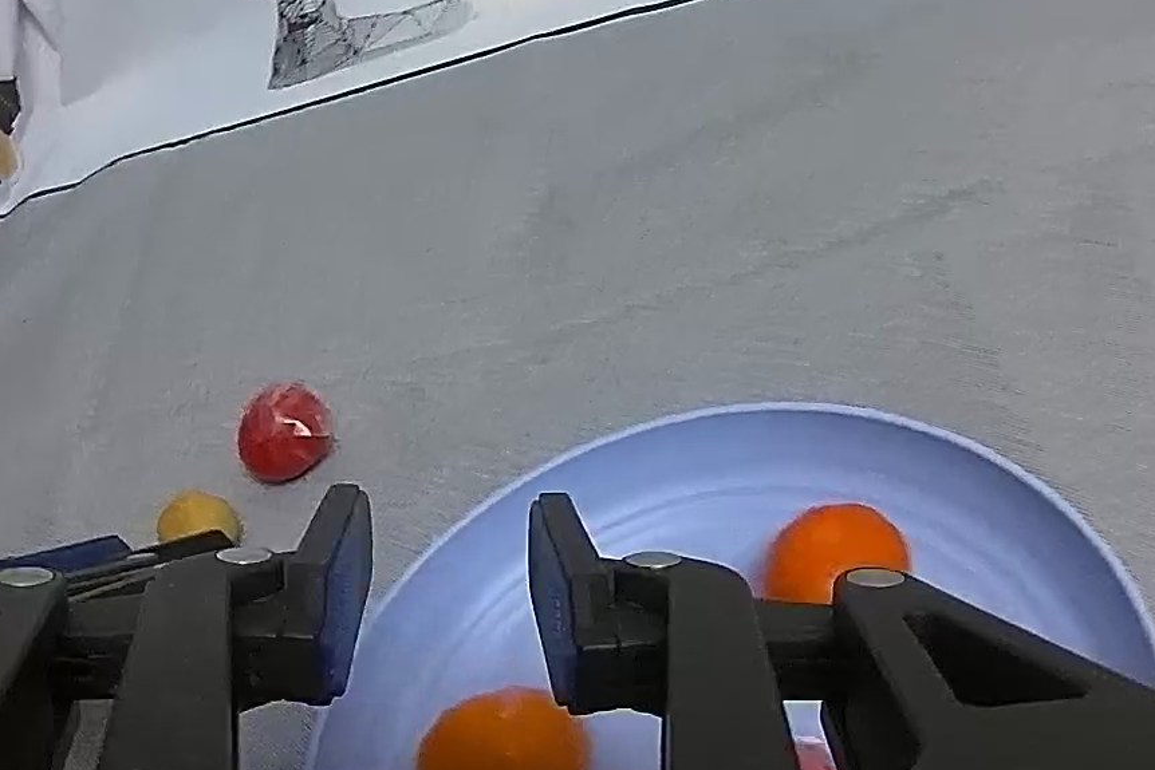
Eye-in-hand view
Going from the red fruit seen at 286,431 to the plate seen at 1039,518, what are the camera-frame left/right, up/down and forward/back distances? (Unit: mm)
Answer:
right by 195; down by 7; back by 119
Do you think the red fruit seen at 286,431 is too wide for the gripper fingers if they open to 64 millimetres?
Answer:
no
